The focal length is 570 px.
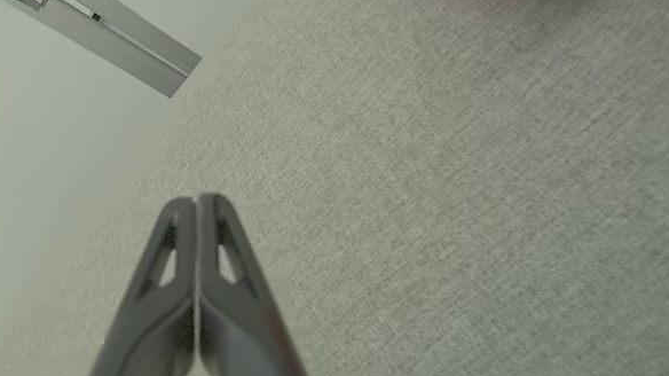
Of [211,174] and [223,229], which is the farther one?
[211,174]

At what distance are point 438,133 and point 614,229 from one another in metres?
0.069

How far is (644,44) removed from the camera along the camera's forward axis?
19.0cm

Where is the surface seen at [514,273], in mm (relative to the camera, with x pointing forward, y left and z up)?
(186, -51, -25)

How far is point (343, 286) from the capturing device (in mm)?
222

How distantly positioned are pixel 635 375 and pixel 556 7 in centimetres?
12.0

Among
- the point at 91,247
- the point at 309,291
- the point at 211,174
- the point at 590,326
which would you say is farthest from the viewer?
the point at 91,247

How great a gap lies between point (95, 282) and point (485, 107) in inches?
11.02

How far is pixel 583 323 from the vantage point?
16.9 cm

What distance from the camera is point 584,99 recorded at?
195 millimetres

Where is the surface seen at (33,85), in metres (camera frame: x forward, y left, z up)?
(0.693, 0.399, 0.139)

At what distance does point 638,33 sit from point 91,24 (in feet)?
2.114

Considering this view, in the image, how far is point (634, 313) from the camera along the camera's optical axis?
164mm

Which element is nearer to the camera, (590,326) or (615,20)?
(590,326)

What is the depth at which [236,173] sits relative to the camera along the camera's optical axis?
30.3cm

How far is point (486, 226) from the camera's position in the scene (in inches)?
7.78

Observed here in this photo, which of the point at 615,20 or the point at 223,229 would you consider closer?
the point at 223,229

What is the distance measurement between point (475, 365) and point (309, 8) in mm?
222

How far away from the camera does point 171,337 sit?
0.240 ft

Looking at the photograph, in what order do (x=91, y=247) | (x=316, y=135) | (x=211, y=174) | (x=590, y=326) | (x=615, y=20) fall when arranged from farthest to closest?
(x=91, y=247)
(x=211, y=174)
(x=316, y=135)
(x=615, y=20)
(x=590, y=326)

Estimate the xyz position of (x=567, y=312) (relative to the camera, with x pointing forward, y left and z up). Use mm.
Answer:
(173, -60, -33)

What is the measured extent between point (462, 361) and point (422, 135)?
84 millimetres

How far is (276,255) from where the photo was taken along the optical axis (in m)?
0.253
